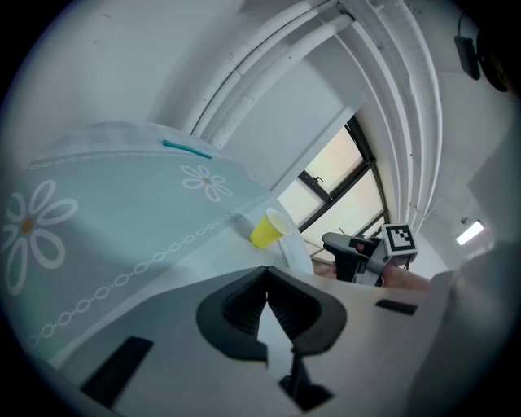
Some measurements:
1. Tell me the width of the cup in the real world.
5.5 cm
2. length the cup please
9.1 cm
